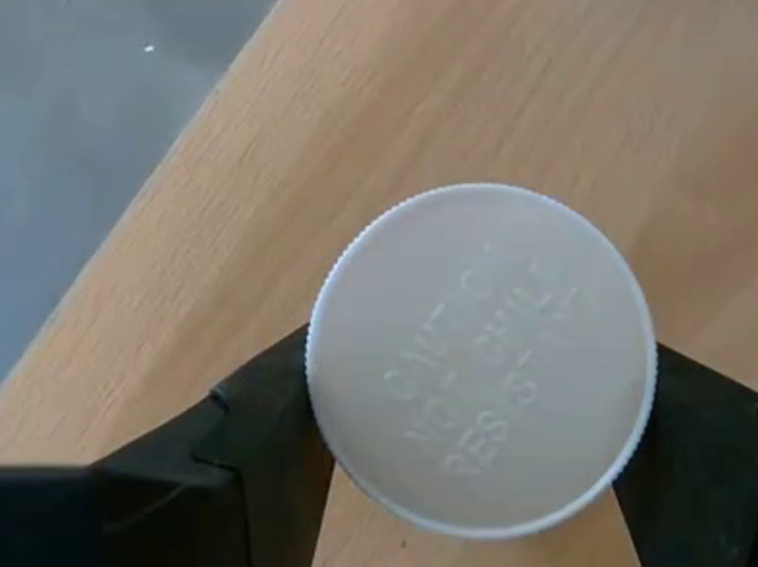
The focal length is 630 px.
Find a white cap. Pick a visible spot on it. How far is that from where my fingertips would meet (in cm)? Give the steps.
Where the fingertips would meet: pixel (476, 347), depth ≈ 11.0 cm
White cap: pixel (481, 336), depth ≈ 7.8 cm
Forward = object depth - fingertip depth = 7.8 - 11.0 = -3.2 cm
Right of the fingertips ≈ -0.2 cm
Down from the fingertips ≈ -0.7 cm
Total distance = √(forward² + right² + down²) = √((-3.2)² + (-0.2)² + (-0.7)²) = 3.3 cm
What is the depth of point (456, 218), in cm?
8.2
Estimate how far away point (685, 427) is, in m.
0.073
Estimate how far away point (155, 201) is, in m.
0.162
